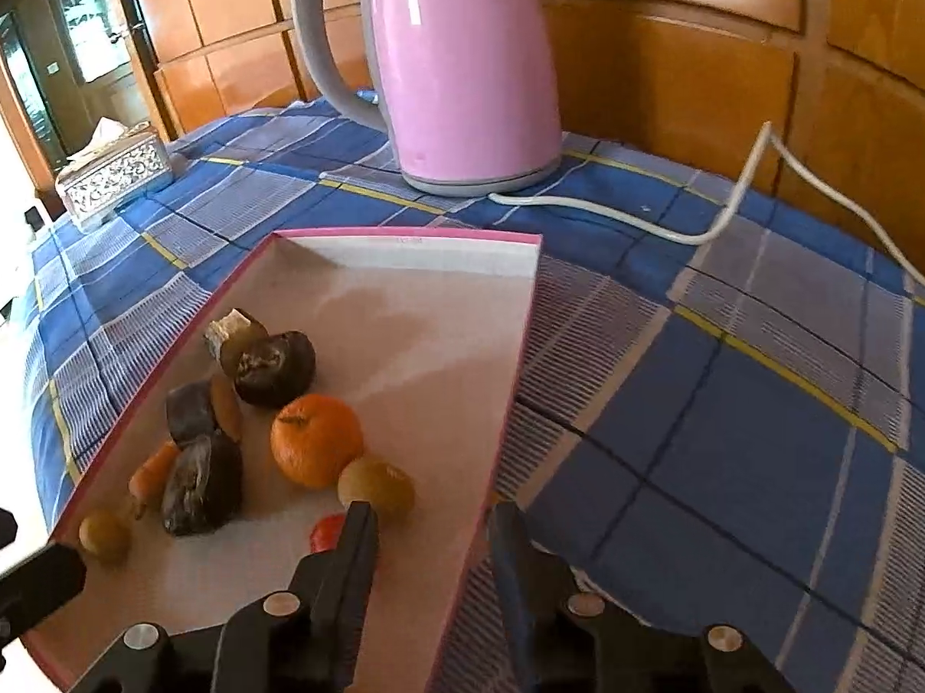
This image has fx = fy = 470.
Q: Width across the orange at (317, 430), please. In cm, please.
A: 3.7 cm
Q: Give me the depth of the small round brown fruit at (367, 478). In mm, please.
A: 171 mm
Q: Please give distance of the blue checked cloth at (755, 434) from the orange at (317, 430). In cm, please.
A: 19.9 cm
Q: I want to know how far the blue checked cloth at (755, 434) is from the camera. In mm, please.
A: 187 mm
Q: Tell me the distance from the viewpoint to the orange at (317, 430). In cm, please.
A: 17.6 cm
